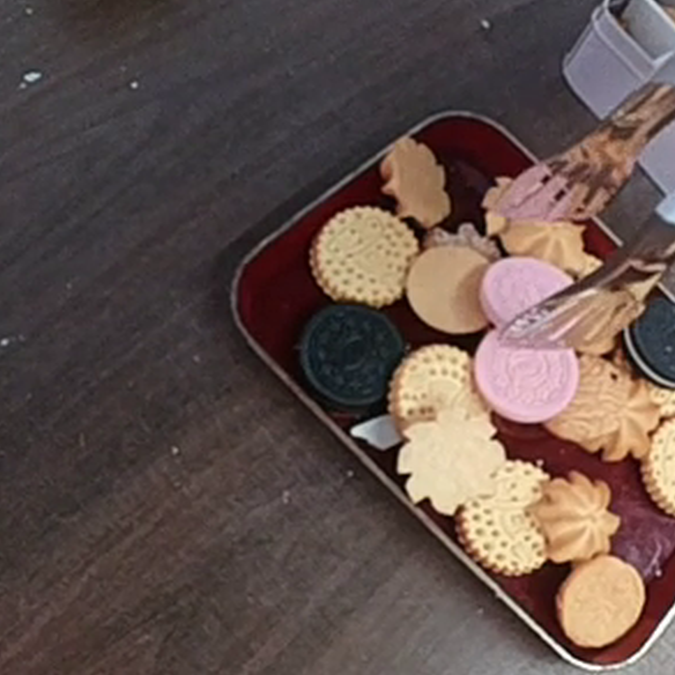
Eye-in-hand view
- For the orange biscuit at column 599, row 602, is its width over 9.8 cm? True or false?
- False
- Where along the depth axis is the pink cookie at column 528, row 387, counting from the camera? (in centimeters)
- 32.6 cm
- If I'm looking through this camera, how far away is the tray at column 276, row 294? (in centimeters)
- 33.2 cm
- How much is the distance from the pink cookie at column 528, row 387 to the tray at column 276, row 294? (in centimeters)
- 11.6 cm
